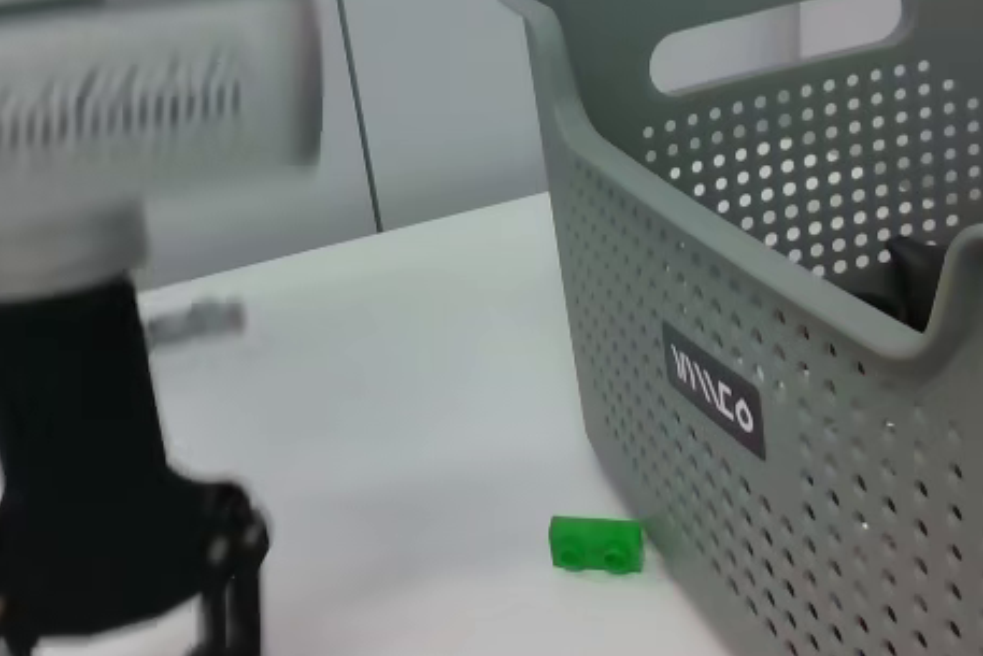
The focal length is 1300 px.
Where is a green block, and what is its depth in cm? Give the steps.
Position in the image: (609, 545)
Edge pixels: (548, 543), (641, 547)
Apparent size = √((641 - 548)² + (547 - 543)²) = 93 px
Physical size ≈ 3.1 cm
Distance = focal length · physical size / apparent size = 1300 · 3.1 / 93 = 43.3 cm
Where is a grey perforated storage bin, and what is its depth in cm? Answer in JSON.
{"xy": [809, 452], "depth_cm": 31.9}
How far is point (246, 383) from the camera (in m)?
0.63
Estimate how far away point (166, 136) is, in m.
0.30
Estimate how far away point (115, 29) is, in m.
0.30
